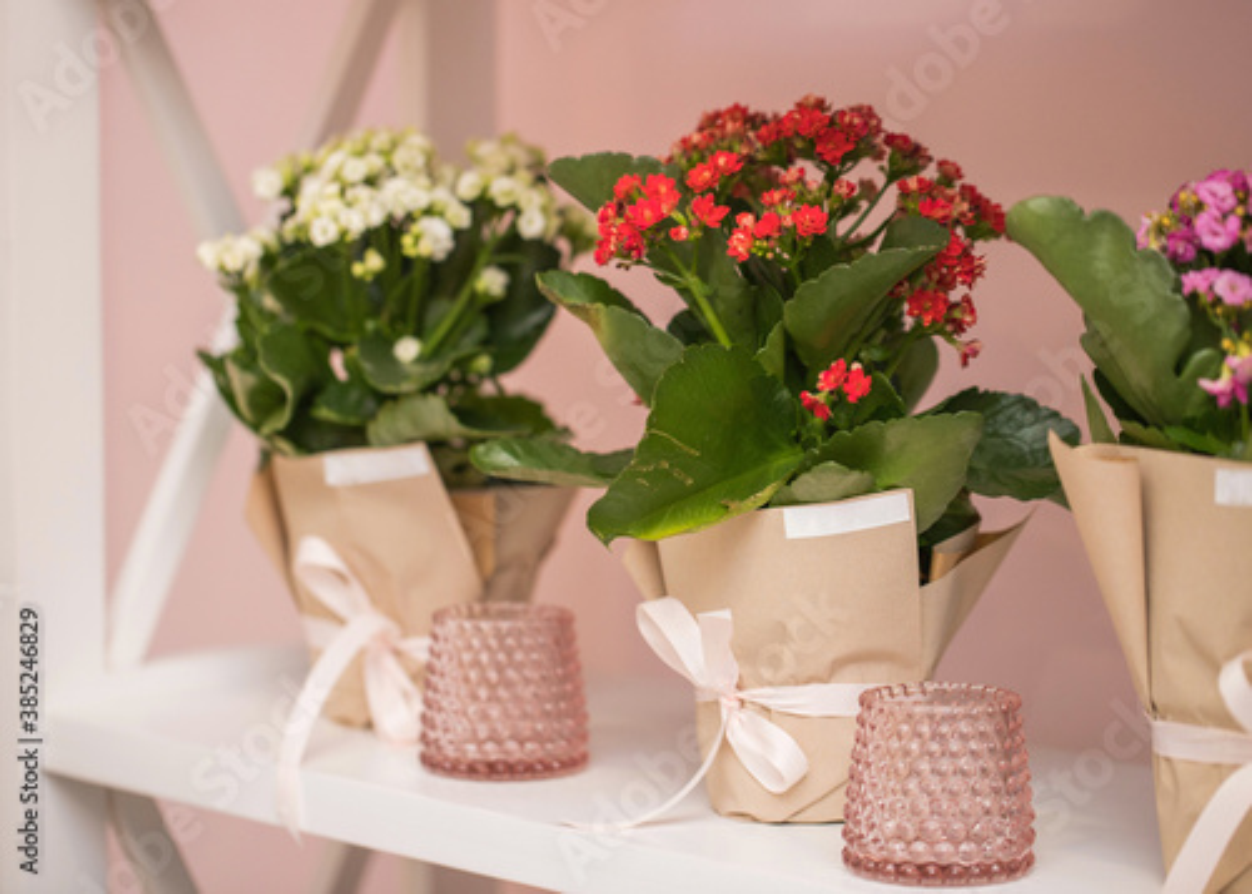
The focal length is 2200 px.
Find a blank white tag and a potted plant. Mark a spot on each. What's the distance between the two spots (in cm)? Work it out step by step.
Blank white tag: at (847, 517), depth ≈ 81.9 cm
Potted plant: at (800, 409), depth ≈ 83.6 cm
Gap in the image plane ≈ 4.4 cm
Depth gap = 83.6 - 81.9 = 1.7 cm
Straight-line distance = √(gap in the image plane² + depth gap²) = √(4.4² + 1.7²) = 4.7 cm
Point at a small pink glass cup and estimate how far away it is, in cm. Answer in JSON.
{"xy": [940, 787], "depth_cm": 77.2}
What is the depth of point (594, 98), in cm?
129.5
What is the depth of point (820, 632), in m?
0.829
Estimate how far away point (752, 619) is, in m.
0.837
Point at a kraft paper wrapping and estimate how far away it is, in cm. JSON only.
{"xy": [815, 627], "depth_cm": 82.9}
